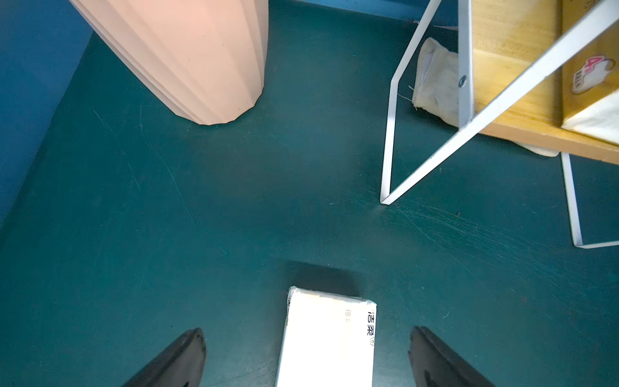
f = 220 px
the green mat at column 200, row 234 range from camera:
26 centimetres
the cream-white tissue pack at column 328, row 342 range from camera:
21 centimetres
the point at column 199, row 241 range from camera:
26 centimetres
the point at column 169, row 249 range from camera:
26 centimetres
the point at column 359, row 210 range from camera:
29 centimetres
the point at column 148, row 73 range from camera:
20 centimetres
